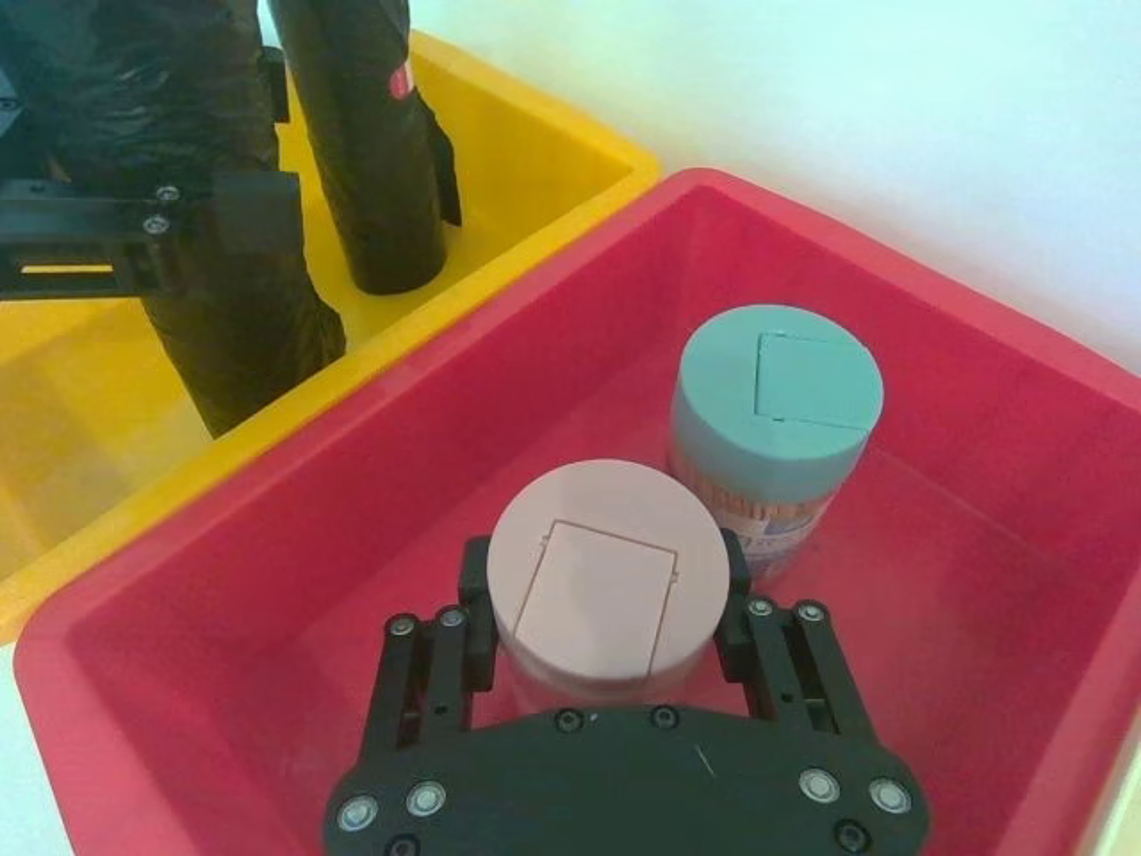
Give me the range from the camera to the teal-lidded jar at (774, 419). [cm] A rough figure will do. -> About 16 cm.
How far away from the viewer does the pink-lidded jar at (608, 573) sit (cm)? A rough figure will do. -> About 14 cm.
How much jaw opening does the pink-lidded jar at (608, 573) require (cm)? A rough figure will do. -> About 5 cm.
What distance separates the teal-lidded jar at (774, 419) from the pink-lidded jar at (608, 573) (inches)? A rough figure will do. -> About 2 in.
